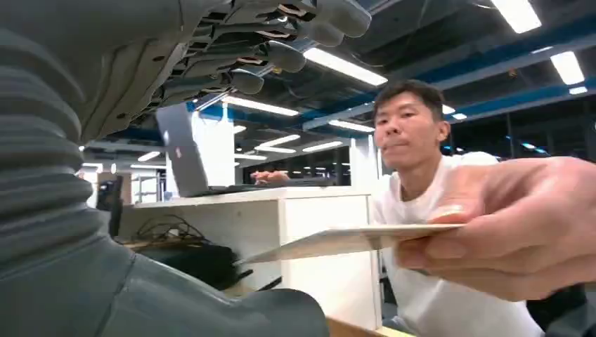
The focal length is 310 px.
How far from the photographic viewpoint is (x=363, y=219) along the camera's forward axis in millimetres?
517

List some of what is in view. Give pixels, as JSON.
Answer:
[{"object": "card", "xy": [351, 243]}]

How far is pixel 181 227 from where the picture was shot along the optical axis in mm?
978

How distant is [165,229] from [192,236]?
115 millimetres

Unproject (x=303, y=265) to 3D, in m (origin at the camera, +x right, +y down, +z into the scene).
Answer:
(0.009, 0.133, 0.425)

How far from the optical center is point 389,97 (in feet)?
2.357

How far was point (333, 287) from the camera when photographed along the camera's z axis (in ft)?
1.501

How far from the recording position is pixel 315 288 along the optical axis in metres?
0.434

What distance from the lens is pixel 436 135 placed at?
695 mm

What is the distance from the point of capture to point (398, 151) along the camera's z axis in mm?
701

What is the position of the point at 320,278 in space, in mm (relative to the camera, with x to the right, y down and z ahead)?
(33, 157, 443)

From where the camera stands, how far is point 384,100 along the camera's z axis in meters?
0.728
